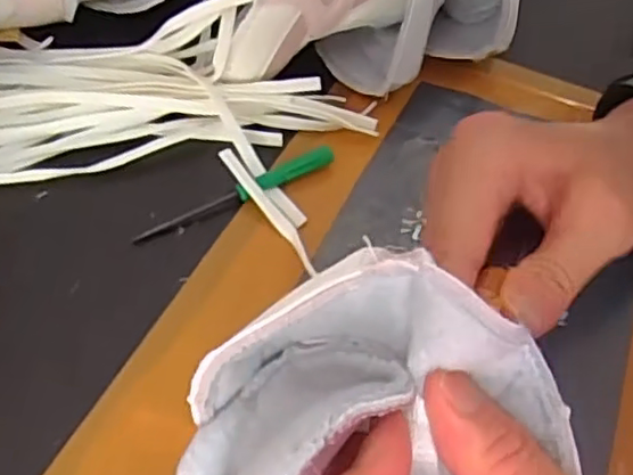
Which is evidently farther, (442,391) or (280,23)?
(280,23)

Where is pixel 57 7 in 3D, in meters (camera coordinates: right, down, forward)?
(-0.132, -0.118, 0.375)

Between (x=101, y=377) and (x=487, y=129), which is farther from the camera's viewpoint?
(x=101, y=377)

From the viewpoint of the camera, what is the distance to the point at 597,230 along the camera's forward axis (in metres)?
0.228

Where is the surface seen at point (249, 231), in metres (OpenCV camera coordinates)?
(-0.029, -0.003, 0.326)

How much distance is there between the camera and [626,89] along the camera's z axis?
299 mm

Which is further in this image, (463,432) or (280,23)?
(280,23)

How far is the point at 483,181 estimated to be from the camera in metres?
0.235

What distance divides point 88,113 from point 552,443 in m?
0.269

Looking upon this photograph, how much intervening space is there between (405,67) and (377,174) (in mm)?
60

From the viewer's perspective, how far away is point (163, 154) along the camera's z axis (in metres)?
0.353

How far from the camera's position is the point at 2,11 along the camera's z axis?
37.2cm

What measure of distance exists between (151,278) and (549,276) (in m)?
0.176

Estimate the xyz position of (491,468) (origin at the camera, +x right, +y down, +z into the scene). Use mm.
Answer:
(42, 56, 177)

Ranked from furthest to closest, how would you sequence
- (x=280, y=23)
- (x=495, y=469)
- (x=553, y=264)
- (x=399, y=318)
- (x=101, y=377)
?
(x=280, y=23)
(x=101, y=377)
(x=553, y=264)
(x=399, y=318)
(x=495, y=469)

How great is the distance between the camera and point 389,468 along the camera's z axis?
0.174 m

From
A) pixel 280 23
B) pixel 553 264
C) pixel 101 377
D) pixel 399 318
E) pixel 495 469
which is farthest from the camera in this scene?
pixel 280 23

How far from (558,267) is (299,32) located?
0.194 metres

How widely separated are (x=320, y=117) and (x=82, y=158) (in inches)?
4.54

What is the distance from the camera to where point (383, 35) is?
391mm

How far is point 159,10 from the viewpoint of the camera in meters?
0.404

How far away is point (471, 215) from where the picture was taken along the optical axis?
0.232 m

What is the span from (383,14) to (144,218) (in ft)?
0.521
